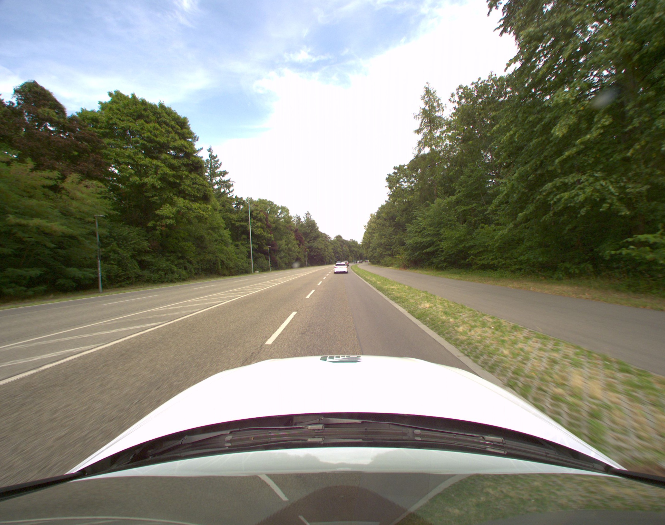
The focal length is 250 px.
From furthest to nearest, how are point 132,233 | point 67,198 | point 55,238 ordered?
point 132,233 → point 67,198 → point 55,238

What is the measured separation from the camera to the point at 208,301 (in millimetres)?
10529

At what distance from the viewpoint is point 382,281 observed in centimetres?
1719

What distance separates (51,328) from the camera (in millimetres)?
6429

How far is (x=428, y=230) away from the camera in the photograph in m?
23.8

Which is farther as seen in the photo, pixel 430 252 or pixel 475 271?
pixel 430 252

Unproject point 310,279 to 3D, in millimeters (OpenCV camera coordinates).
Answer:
(-2467, 1608, 22543)

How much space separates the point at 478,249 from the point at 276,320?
52.6 feet

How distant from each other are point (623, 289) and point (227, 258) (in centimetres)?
3799

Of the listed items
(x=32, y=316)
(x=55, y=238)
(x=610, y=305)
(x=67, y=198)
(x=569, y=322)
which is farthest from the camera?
(x=67, y=198)

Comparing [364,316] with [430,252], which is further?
[430,252]

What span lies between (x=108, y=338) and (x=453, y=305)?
896cm

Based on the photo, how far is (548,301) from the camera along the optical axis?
25.3 ft

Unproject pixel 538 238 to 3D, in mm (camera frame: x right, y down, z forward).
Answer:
(11264, -1241, 13946)

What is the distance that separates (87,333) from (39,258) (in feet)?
53.3

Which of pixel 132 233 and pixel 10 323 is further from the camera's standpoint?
pixel 132 233

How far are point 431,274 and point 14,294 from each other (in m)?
26.7

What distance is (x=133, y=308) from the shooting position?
919 cm

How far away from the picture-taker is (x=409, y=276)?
65.7 ft

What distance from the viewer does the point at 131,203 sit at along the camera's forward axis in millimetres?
22222

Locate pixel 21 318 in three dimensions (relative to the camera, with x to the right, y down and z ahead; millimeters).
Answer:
(-10061, 1814, 7939)

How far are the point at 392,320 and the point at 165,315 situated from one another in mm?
6843

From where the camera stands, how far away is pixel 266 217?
5606 centimetres
